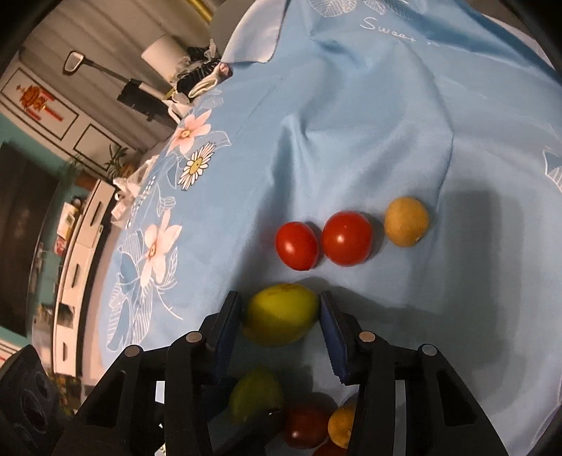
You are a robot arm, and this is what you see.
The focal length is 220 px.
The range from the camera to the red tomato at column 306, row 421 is 3.3 in.
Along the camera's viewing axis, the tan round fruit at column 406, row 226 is 3.8 in out.
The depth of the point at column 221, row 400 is 4.1 in.
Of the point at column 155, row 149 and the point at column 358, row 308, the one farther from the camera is the point at column 155, row 149.
